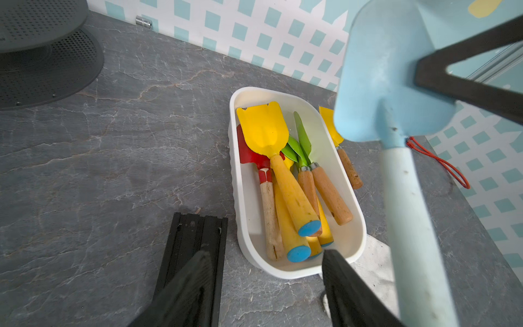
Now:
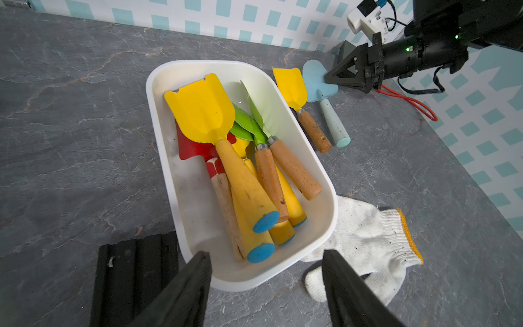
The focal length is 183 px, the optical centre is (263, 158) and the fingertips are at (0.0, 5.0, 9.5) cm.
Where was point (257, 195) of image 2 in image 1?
[305, 204]
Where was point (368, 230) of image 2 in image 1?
[387, 272]
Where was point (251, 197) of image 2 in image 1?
[301, 204]
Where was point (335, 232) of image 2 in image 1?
[356, 264]
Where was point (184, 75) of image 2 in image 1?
[254, 99]
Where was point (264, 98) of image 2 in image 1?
[311, 130]
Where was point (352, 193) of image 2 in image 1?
[375, 233]
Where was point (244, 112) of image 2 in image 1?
[293, 138]
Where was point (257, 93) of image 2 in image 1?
[307, 124]
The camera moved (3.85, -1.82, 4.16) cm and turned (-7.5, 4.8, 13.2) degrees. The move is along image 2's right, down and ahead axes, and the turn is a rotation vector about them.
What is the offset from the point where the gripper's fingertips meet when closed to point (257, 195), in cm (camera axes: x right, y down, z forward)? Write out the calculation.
Same point in image 1: (305, 204)
Lens distortion: small
Without the rotation = (305, 204) rotated by (7.5, -4.8, -13.2) degrees = (295, 170)
Parallax in x = 295 − 257 = 38 px
Pixels from centre = 295 − 263 = 32 px
Depth = (focal length × move right − pixels from centre × move ahead) / parallax = (183 × 3.85 − 32 × 4.16) / 38 = (704.55 − 133.12) / 38 = 571.43 / 38 = 15.0 cm
Right of the camera ≈ -0.6 cm
Down from the camera ≈ 2.9 cm
Offset = (right, down, depth) − fingertips = (-0.6, 2.9, 15.0) − (0.0, 5.0, 9.5) = (-0.6, -2.1, 5.5) cm
Is that point where the fingertips would close? no
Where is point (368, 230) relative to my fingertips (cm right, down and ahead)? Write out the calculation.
Same point in image 1: (387, 272)
Lens distortion: small, but non-square pixels can throw off triangulation
Depth by eye ≈ 26.7 cm
Right of the camera ≈ 15.2 cm
Down from the camera ≈ 9.8 cm
Offset = (right, down, depth) − fingertips = (15.2, 9.8, 26.7) − (0.0, 5.0, 9.5) = (15.2, 4.8, 17.2) cm
Is that point where the fingertips would close? no
